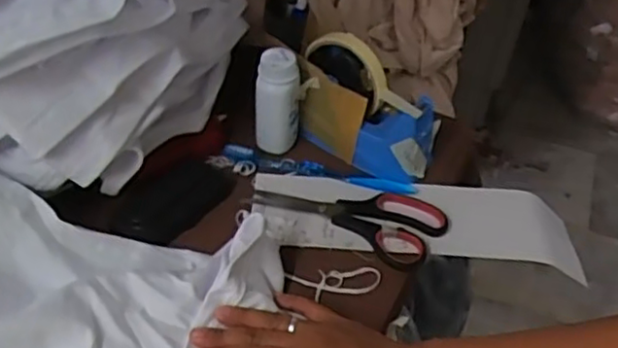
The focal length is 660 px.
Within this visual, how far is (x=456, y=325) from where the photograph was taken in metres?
1.163

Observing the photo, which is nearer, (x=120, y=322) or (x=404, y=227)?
(x=120, y=322)

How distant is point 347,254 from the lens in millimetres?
569

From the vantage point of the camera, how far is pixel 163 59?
1.729 ft

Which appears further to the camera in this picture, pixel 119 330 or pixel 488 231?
pixel 488 231

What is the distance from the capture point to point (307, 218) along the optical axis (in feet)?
1.935

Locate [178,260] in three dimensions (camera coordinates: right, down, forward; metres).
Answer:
(-0.108, 0.071, 0.547)

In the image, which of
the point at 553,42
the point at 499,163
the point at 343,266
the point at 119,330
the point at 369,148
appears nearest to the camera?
the point at 119,330

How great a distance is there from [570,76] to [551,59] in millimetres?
132

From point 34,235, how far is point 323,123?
10.88 inches

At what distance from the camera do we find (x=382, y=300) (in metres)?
0.546

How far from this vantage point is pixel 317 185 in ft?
2.022

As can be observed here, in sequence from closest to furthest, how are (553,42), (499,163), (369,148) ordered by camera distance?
(369,148) < (499,163) < (553,42)

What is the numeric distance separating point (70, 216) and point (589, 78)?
5.357 ft

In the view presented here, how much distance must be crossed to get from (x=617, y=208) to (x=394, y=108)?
1303 millimetres

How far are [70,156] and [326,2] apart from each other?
1.083ft

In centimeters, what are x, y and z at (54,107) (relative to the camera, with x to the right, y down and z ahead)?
(-18.5, -4.8, 48.2)

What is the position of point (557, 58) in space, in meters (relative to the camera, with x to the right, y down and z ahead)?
(0.736, -0.341, 1.963)

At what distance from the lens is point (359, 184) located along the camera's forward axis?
62.2 centimetres

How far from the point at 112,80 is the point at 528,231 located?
379 mm

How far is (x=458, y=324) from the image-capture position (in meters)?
1.165

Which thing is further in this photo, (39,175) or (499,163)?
(499,163)

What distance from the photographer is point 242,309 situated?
49.6 cm
